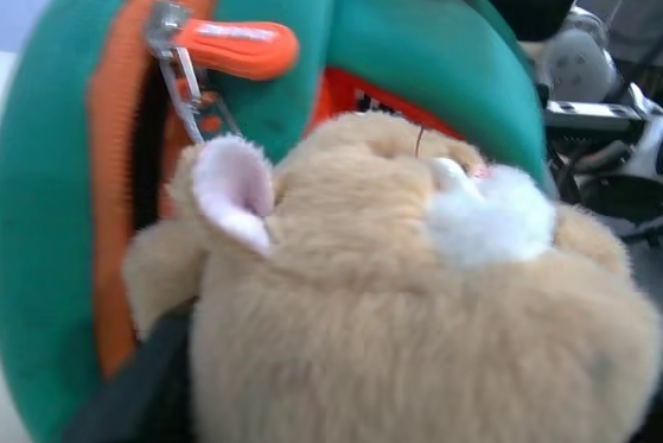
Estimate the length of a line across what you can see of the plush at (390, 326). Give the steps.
Real size ≈ 7.0 cm
Edges: (193, 415), (609, 229)
Apparent size = √((609 - 193)² + (415 - 229)²) = 456 px
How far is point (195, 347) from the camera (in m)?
0.065
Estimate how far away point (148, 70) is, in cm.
9.6
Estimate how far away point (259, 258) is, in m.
0.063
